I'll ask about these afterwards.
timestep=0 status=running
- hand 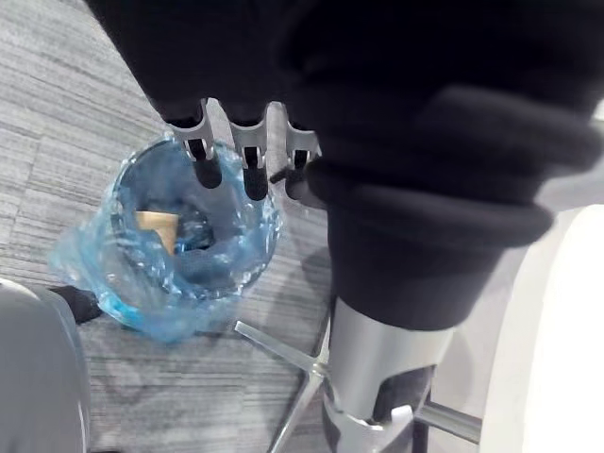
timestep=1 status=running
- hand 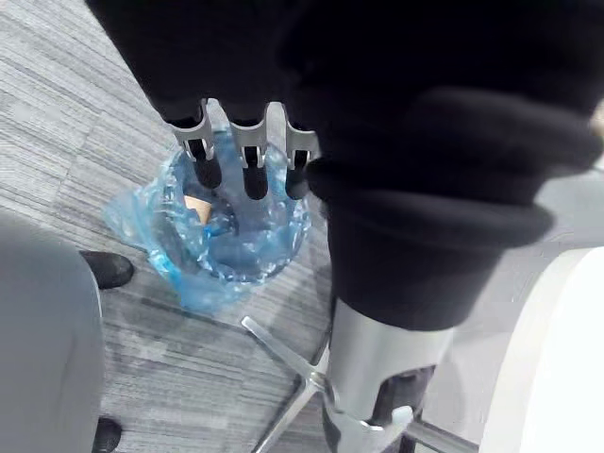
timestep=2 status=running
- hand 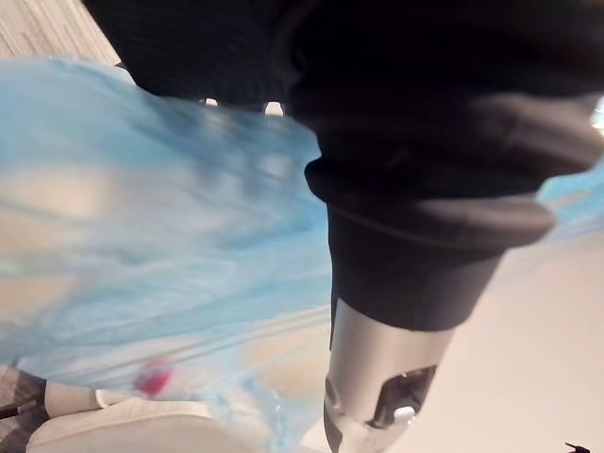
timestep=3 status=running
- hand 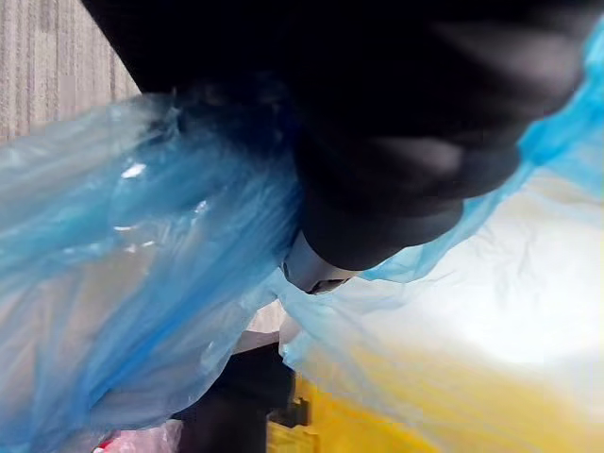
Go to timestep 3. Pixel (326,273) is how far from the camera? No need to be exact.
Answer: 4 inches
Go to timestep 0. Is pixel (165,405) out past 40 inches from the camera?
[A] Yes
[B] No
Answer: [B] No
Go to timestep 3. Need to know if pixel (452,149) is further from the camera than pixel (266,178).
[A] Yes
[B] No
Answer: [B] No
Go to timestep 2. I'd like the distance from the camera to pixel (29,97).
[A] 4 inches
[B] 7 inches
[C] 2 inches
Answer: [A] 4 inches
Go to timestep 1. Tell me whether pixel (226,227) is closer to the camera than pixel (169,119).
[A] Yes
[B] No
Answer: [B] No
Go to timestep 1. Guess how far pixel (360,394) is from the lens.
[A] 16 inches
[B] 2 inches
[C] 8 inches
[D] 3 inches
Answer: [D] 3 inches
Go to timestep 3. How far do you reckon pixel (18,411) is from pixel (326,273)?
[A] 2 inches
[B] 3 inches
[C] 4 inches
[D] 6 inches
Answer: [D] 6 inches
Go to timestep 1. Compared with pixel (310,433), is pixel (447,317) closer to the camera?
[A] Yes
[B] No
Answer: [A] Yes
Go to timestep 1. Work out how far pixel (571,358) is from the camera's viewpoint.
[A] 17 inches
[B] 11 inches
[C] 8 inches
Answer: [C] 8 inches
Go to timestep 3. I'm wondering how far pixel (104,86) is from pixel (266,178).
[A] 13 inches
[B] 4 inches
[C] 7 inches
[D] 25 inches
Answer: [D] 25 inches
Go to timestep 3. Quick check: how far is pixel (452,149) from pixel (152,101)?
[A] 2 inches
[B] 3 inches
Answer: [B] 3 inches
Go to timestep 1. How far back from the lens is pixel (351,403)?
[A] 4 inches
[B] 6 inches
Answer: [A] 4 inches
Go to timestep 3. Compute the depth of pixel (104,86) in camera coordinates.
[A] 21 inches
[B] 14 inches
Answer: [A] 21 inches
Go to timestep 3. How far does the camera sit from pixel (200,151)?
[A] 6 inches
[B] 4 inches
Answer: [B] 4 inches
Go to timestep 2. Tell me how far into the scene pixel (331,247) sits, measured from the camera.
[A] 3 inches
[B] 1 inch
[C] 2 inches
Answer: [A] 3 inches
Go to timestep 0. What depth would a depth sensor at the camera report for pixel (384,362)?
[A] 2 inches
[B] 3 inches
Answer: [B] 3 inches
